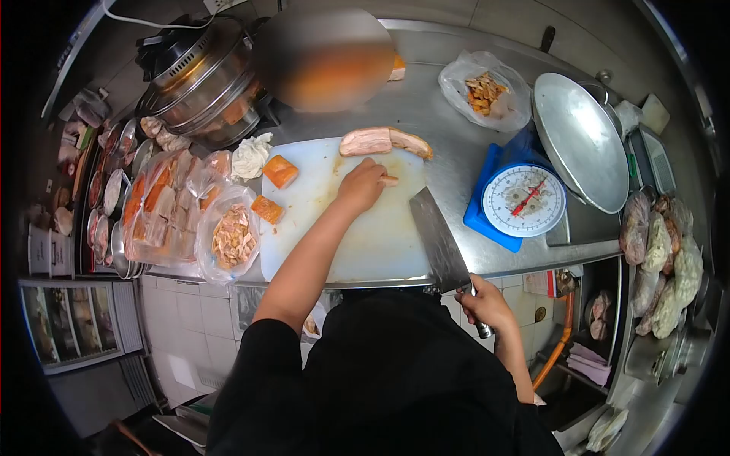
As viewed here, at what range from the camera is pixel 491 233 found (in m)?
0.536

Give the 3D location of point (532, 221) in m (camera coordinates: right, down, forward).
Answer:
(0.376, -0.021, 0.462)

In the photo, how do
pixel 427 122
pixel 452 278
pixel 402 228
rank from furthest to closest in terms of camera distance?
pixel 427 122, pixel 402 228, pixel 452 278

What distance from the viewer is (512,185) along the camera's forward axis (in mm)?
428

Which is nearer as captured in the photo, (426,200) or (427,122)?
(426,200)

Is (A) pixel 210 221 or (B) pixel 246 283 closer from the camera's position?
(A) pixel 210 221

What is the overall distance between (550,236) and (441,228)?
2.888 feet

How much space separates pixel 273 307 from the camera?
0.312m

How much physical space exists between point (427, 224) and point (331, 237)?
0.666 ft

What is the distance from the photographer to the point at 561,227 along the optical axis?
94.2 cm

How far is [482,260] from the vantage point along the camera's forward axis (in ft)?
1.762

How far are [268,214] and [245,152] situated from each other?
20.8cm

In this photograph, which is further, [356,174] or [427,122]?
[427,122]

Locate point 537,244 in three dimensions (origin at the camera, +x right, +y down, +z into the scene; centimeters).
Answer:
(46.5, 3.9, 54.9)

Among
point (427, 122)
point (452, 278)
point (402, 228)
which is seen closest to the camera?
point (452, 278)

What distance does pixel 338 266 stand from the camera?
497mm

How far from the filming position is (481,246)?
0.543m

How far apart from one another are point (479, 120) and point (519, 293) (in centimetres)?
147.1

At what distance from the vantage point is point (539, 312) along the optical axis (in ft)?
4.642

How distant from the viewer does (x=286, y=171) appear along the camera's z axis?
482 mm

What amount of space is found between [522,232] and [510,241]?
0.158 feet

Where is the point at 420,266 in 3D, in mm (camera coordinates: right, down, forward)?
(103, 78, 505)

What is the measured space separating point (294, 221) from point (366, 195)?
19.2cm
